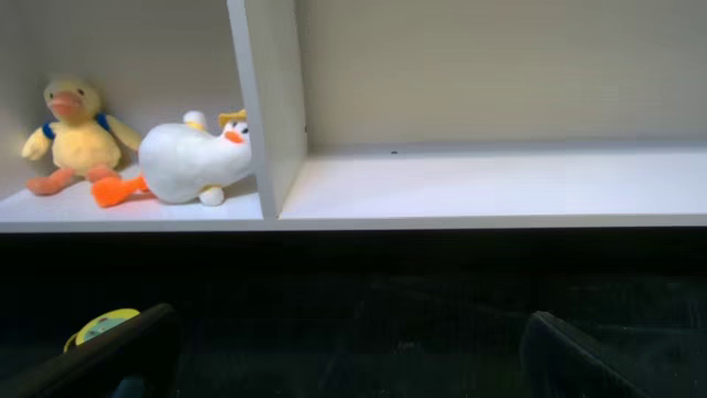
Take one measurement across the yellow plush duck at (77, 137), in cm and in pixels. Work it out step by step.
True size ≈ 11.9 cm
Endpoints: (40, 194), (101, 103)
Size in pixels = √((101 - 40)² + (194 - 103)²) = 110 px
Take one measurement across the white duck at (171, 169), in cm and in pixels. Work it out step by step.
True size ≈ 7.3 cm
Endpoints: (170, 124), (172, 203)
Size in pixels = √((172 - 170)² + (203 - 124)²) = 79 px
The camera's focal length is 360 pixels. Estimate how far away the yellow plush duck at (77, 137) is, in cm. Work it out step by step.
Distance = focal length × true size / size in pixels = 360 × 11.9 / 110 = 38.9 cm
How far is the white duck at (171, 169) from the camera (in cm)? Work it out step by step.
Distance = focal length × true size / size in pixels = 360 × 7.3 / 79 = 33.3 cm
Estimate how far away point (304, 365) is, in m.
0.281
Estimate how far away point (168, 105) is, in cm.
44.1
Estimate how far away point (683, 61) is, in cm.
41.9
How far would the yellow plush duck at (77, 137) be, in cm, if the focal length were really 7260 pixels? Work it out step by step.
Distance = focal length × true size / size in pixels = 7260 × 11.9 / 110 = 785.4 cm
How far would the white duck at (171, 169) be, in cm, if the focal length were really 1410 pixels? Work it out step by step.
Distance = focal length × true size / size in pixels = 1410 × 7.3 / 79 = 130.3 cm
